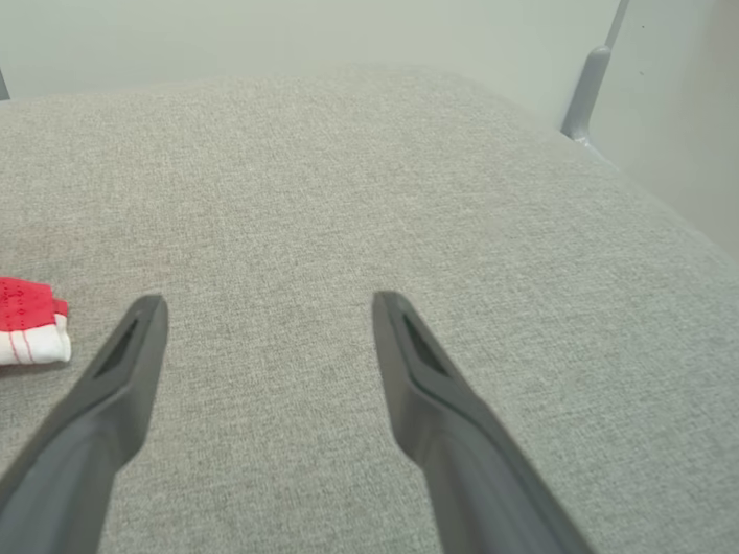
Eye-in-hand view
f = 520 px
Please give distance of the point at x=731, y=486 from the point at x=505, y=465. In centimetres, please. Format: JSON
=> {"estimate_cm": 17.6}
depth of the point at x=731, y=486
In centimetres, please. Format: JSON
=> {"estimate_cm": 20.6}
I want to know how far the point at x=68, y=128 is from the camera. In centimetres, please. Format: JSON
=> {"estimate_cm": 31.9}
Depth of the point at x=570, y=3 from the viewer, in centimetres? Format: JSON
=> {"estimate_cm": 89.3}
How much extra distance from the camera does the point at x=634, y=215 have compared with the point at x=253, y=290, in centimetres? Format: JSON
=> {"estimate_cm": 9.7}
depth from camera for the point at x=30, y=395
In centimetres, please. Format: JSON
=> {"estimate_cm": 16.9}
Can you tell how far the point at x=505, y=465 is from the camera, in centimetres? Format: JSON
=> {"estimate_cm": 7.3}
